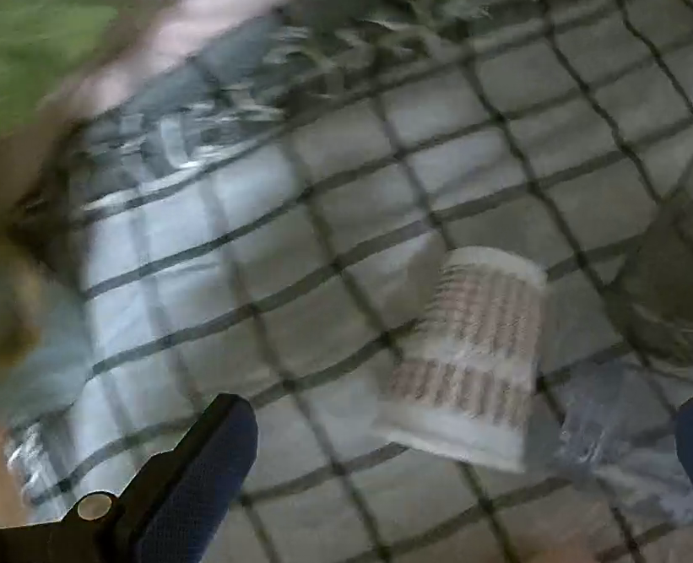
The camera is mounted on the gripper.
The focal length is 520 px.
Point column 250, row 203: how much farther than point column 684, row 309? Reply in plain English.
Close to 125 millimetres.
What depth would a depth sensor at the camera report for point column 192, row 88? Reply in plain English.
Somewhere near 313 millimetres.
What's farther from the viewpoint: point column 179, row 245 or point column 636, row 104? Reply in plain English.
Looks like point column 179, row 245.
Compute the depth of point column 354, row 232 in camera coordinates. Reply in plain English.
It's 300 millimetres away.
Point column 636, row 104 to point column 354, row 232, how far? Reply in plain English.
194 millimetres or so.
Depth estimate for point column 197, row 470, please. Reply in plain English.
About 92 millimetres from the camera.
